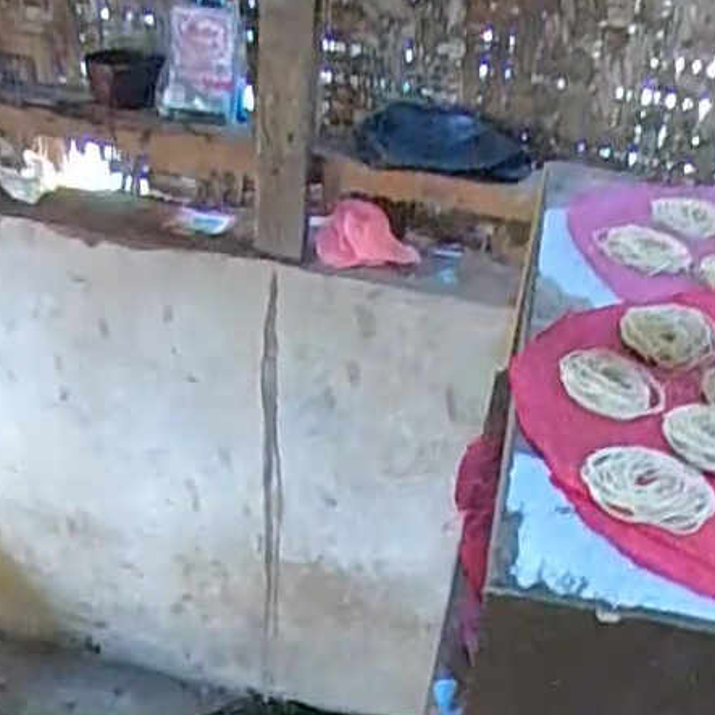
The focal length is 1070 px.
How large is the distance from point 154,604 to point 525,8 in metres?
1.02

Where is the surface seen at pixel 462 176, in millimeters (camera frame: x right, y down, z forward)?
(119, -205, 1214)

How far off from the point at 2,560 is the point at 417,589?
66.7 centimetres

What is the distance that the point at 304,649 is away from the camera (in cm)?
161.2

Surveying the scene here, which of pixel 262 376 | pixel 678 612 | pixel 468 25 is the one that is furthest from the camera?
pixel 262 376

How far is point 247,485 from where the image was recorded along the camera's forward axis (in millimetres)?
1484

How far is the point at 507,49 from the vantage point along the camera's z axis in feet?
4.04

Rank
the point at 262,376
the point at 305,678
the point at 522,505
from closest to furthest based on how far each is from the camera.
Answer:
the point at 522,505
the point at 262,376
the point at 305,678

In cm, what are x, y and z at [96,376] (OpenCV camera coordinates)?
(-35.3, 2.6, 144.5)

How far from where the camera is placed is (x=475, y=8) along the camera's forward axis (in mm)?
1188

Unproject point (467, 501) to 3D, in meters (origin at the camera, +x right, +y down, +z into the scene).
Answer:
(0.105, 0.138, 1.016)

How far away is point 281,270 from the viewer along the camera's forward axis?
124.9 cm

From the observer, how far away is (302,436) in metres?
1.42

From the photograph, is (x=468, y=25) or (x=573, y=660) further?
(x=468, y=25)

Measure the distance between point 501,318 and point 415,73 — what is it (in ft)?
1.00

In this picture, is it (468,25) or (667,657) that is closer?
(667,657)

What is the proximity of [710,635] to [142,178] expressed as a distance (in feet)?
3.35

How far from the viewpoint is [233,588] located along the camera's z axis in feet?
5.22

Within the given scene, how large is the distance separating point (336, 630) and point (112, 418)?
1.489ft

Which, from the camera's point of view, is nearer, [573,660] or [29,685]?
[573,660]

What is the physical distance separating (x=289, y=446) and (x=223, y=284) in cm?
25.5

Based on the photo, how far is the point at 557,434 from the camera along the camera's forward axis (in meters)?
0.65

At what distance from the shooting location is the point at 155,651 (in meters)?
1.69
